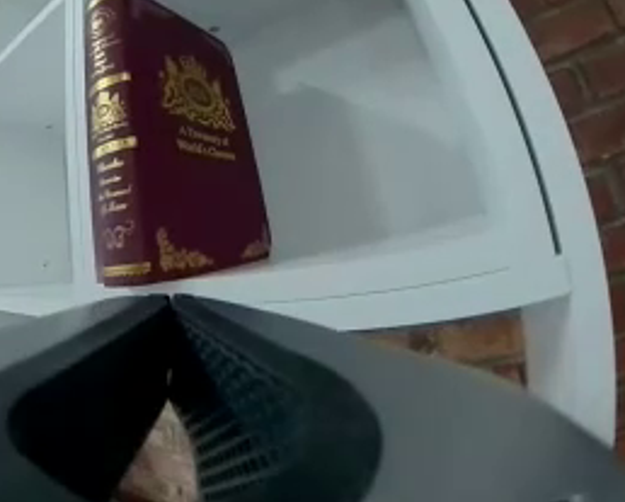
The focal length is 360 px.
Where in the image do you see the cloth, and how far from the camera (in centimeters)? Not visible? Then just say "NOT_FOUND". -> NOT_FOUND
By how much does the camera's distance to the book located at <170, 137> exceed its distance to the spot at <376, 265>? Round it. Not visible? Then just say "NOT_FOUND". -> about 5 centimetres
